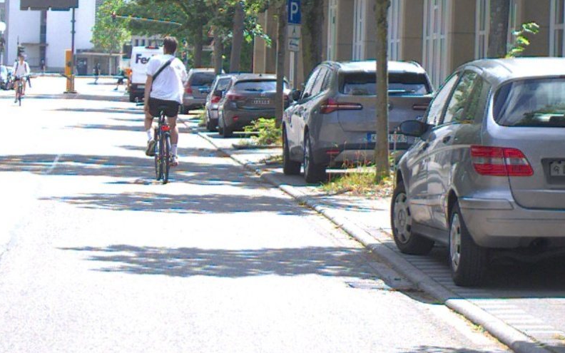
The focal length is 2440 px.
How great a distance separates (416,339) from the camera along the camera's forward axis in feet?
45.5

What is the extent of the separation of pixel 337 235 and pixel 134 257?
3.38 m

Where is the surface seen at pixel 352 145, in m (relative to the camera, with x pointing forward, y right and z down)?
(32.15, 0.92, -0.41)

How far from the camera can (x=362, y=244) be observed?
68.6 feet

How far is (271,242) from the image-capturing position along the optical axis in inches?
822

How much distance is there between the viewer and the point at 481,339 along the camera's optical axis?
14.0 m

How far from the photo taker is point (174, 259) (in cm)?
1861

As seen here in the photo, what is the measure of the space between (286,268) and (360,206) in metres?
7.67

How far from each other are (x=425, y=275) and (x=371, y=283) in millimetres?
1071

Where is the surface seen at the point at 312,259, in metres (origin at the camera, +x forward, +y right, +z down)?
(19.52, 0.24, 0.65)

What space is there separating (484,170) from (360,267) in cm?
216

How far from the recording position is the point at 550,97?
1726 cm

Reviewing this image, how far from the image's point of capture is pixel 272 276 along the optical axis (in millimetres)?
17728

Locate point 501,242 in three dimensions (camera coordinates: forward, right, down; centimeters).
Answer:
(1708, 152, 46)

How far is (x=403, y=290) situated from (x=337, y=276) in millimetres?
990

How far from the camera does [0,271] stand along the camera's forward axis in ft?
56.5

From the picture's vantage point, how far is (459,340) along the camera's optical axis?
1398 centimetres
